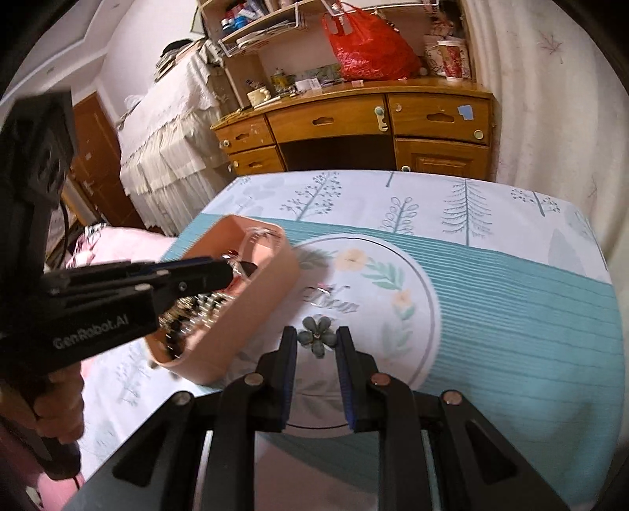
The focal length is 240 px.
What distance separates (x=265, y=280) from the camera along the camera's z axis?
0.681ft

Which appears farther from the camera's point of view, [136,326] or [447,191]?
[447,191]

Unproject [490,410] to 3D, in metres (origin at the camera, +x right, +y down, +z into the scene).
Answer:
(0.123, 0.098, 0.113)

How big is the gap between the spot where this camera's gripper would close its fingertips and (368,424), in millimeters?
71

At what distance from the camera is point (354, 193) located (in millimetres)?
316

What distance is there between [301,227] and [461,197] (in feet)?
0.693

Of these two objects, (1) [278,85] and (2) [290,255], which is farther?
(1) [278,85]

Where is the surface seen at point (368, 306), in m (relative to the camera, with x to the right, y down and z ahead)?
(0.045, 0.031, 0.201)

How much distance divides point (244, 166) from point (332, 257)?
1.061 meters

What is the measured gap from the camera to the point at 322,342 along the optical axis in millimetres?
132

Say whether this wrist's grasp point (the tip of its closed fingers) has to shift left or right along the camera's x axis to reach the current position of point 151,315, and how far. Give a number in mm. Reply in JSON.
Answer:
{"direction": "left", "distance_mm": 67}

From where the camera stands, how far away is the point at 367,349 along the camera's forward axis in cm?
17.7

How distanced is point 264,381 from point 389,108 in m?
0.822

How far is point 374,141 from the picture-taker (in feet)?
2.490

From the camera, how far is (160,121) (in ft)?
3.472

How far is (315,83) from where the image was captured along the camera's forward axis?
81.0cm

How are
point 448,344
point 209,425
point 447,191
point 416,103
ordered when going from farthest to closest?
point 416,103 > point 447,191 > point 448,344 > point 209,425

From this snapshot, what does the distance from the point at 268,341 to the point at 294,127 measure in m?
0.882

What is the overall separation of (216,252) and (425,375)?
0.881 ft

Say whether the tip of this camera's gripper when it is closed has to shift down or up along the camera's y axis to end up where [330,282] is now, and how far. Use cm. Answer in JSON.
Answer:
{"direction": "up", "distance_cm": 2.6}

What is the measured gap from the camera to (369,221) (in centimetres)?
27.0

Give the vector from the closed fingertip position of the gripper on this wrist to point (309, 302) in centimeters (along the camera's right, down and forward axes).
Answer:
(-0.7, -0.7, 9.2)

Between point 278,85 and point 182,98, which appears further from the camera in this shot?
point 278,85

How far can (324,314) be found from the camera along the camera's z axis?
0.686 feet

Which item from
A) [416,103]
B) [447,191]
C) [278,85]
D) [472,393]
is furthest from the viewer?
[278,85]

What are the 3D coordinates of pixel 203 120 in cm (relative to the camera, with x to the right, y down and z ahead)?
(-60.2, -81.3, 100.8)

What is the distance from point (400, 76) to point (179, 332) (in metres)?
1.018
